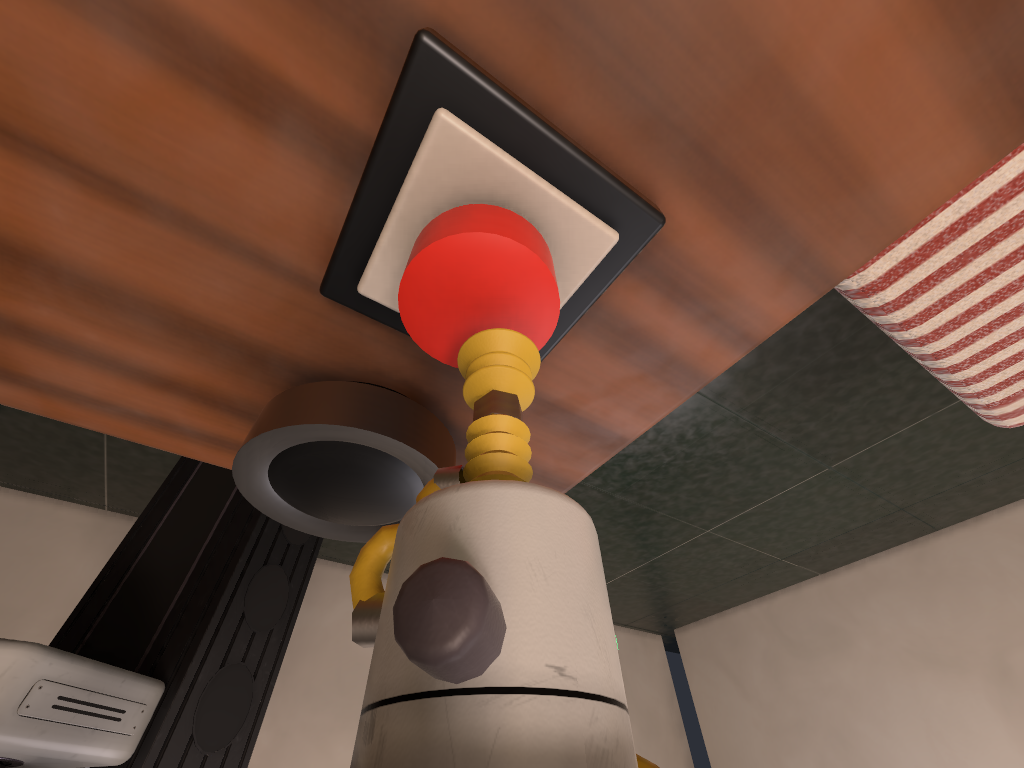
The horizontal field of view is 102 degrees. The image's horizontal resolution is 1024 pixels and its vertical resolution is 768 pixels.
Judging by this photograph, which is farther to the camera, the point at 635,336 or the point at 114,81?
the point at 635,336

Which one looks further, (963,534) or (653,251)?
(963,534)

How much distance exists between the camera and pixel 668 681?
112.15 inches

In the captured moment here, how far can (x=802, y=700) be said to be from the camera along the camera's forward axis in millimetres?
2218

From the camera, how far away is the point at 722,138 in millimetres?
146

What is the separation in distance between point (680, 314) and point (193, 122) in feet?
0.67

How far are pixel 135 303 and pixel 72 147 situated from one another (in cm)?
6.5

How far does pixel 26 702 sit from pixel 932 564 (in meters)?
3.04

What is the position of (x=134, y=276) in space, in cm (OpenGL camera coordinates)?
(-16.2, 4.6, -17.8)

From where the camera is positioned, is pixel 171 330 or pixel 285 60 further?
pixel 171 330

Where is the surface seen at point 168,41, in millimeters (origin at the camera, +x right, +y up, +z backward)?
(-104, 104, -126)

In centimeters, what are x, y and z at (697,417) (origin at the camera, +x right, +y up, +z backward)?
(64.5, -11.6, -143.9)

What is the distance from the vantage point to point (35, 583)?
153.4 centimetres

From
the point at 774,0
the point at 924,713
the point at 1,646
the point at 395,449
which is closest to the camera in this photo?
the point at 774,0

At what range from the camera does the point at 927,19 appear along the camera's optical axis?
12.5cm

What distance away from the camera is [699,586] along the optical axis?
2.46m

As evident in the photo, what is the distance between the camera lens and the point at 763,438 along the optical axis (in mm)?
1524

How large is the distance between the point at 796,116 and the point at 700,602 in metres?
3.10

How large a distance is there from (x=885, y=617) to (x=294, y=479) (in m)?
2.94

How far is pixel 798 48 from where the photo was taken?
129 mm

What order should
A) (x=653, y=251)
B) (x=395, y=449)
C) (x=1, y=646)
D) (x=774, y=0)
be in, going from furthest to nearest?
(x=1, y=646) > (x=395, y=449) > (x=653, y=251) > (x=774, y=0)

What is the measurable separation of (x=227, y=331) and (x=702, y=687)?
3.45m

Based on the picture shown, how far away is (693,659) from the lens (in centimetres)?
278.8
